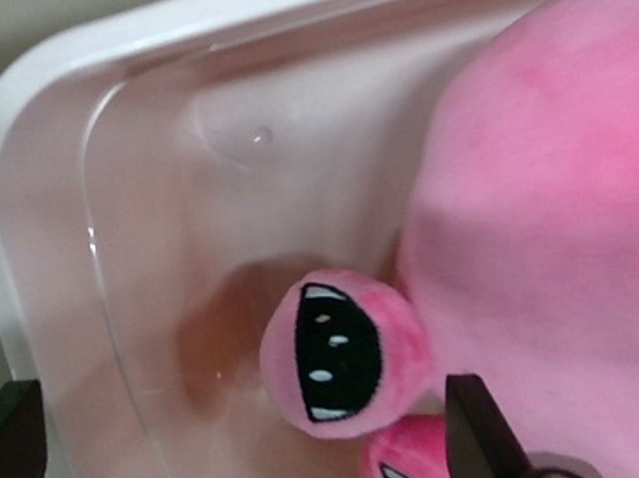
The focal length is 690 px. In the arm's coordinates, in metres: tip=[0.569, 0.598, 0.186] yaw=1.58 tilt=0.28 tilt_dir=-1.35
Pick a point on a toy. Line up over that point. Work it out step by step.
Toy: at (627, 249)
Going straight down, the gripper lands at: (363, 202)
Gap right in the image ≈ 0.093 m
Gap up in the image ≈ 0.024 m (measured parallel to the ground, though from here the point appears below the landing spot)
Image right, in the arm's axes = (cos(yaw), sin(yaw)) = (cos(1.58), sin(1.58)) = (-0.009, 1.000)
Image up, in the arm's axes = (-sin(yaw), cos(yaw)) = (-1.000, -0.009)
Move = gap right * image right + gap up * image up = 0.093 * (-0.009, 1.000) + 0.024 * (-1.000, -0.009) = (-0.025, 0.093) m
Target = tip + move = (0.569, 0.598) + (-0.025, 0.093) = (0.544, 0.691) m
Distance to move = sqrt((-0.025)^2 + 0.093^2) = 0.096 m
Lined up before the move (within 0.02 m)? 0.096 >= 0.02, so no
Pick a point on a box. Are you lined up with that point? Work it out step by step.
Box: at (200, 147)
Going straight down, the gripper lands at: (363, 202)
Gap right in the image ≈ -0.080 m
Gap up in the image ≈ 0.027 m
Image right, in the arm's axes = (cos(yaw), sin(yaw)) = (cos(1.58), sin(1.58)) = (-0.009, 1.000)
Image up, in the arm's axes = (-sin(yaw), cos(yaw)) = (-1.000, -0.009)
Move = gap right * image right + gap up * image up = -0.080 * (-0.009, 1.000) + 0.027 * (-1.000, -0.009) = (-0.026, -0.080) m
Target = tip + move = (0.569, 0.598) + (-0.026, -0.080) = (0.543, 0.518) m
Distance to move = sqrt((-0.026)^2 + (-0.080)^2) = 0.084 m
Lined up (within 0.02 m)? 0.084 >= 0.02, so no
